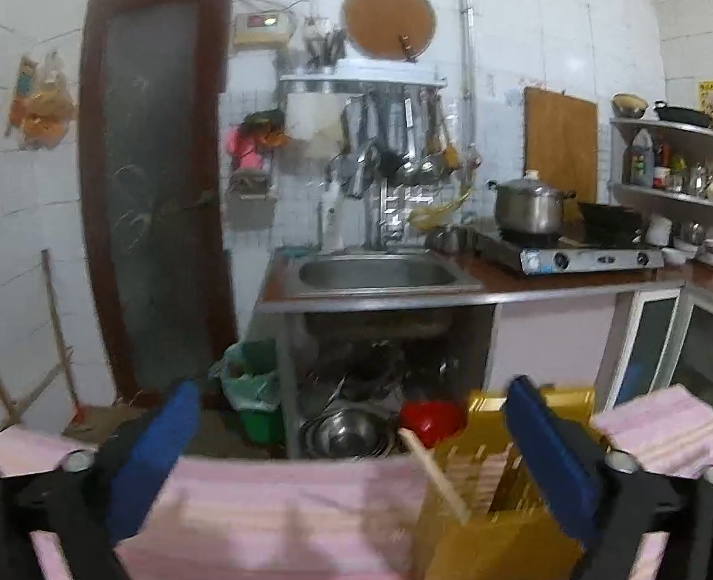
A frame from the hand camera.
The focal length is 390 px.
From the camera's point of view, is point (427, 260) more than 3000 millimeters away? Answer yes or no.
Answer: No
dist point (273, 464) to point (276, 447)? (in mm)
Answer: 1051 millimeters
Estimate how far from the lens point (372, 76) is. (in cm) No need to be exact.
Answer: 122 centimeters
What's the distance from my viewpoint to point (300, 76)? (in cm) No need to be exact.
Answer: 116 centimeters
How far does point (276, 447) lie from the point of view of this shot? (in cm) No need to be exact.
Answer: 136 centimeters
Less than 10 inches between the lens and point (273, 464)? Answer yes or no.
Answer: No
